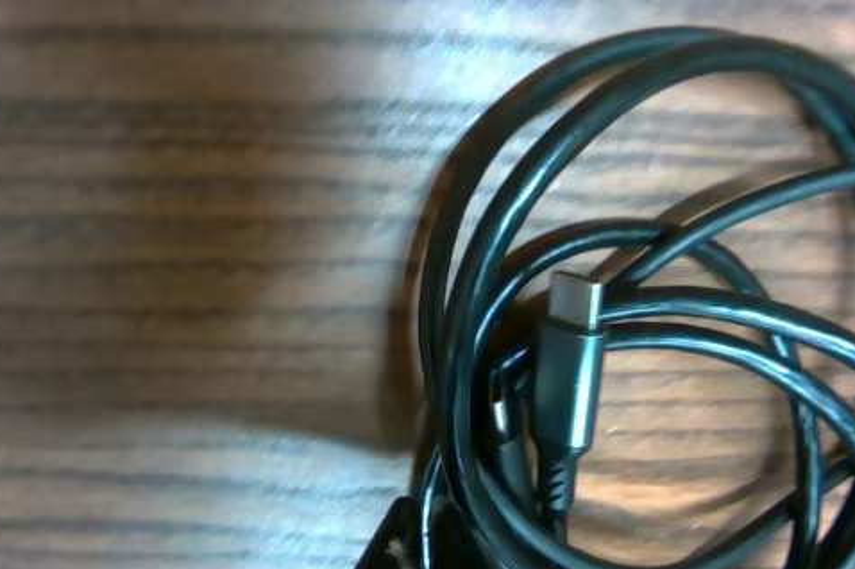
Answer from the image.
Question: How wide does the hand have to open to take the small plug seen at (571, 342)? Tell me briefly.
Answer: Somewhere near 1.0 centimetres.

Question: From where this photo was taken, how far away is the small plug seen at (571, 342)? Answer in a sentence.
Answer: The depth is 9.3 centimetres.

